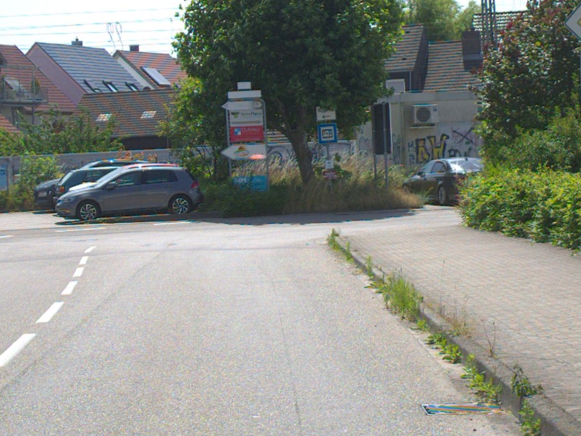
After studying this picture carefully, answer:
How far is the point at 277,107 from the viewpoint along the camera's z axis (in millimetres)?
55771

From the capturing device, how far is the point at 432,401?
485 inches

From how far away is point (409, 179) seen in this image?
5676 cm

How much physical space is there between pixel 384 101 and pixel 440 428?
4568cm

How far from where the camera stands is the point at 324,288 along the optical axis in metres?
23.4

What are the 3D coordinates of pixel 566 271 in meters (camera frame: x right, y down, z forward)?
(3.20, 0.61, 22.05)

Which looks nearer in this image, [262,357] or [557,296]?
[262,357]

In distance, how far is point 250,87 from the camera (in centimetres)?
5567

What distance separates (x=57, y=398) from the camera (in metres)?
12.9

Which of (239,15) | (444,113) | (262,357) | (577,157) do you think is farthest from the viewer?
(444,113)

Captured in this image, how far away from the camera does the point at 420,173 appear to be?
57175mm

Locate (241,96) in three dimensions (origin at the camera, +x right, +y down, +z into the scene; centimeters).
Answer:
(-147, -366, 5738)

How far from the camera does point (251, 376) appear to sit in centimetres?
1397

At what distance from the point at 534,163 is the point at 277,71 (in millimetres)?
21858

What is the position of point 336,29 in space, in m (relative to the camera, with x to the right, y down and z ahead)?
(1.33, -5.42, 55.01)

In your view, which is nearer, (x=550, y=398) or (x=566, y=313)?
(x=550, y=398)

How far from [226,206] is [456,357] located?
40150 mm

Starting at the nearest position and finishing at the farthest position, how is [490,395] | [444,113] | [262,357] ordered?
1. [490,395]
2. [262,357]
3. [444,113]

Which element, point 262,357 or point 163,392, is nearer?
point 163,392

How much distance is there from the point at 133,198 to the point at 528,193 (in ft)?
76.3

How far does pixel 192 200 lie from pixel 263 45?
5020mm

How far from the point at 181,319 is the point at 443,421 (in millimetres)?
7877

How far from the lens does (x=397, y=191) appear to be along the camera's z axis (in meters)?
56.0
